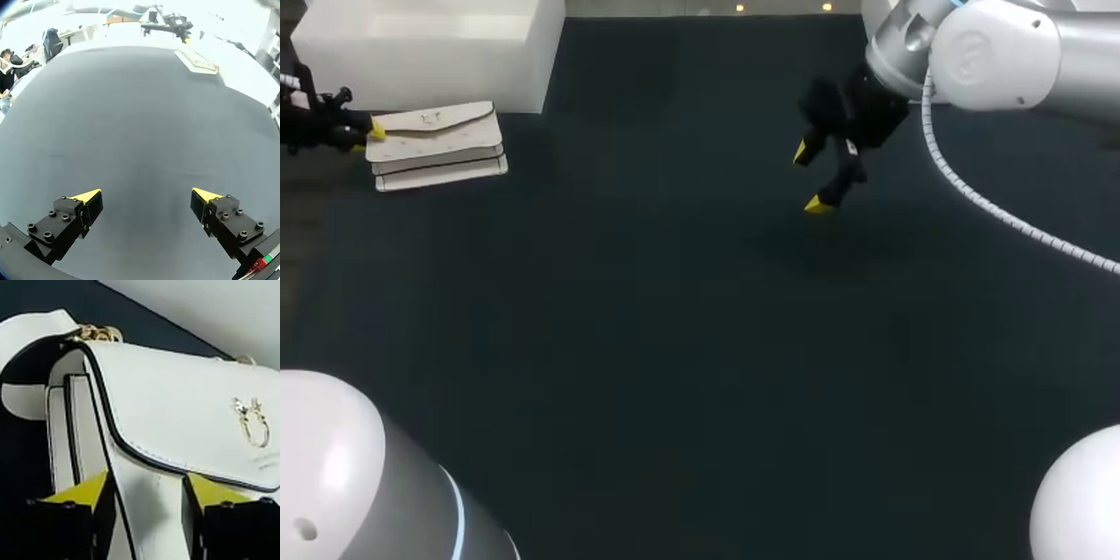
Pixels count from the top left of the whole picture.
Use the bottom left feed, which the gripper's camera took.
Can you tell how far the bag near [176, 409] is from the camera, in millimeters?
132 mm
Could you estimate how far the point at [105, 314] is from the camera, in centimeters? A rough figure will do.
20 cm
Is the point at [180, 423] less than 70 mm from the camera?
no
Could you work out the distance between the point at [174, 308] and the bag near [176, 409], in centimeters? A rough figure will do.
12 cm
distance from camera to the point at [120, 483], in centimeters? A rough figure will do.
11 cm
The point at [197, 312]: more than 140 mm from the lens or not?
yes
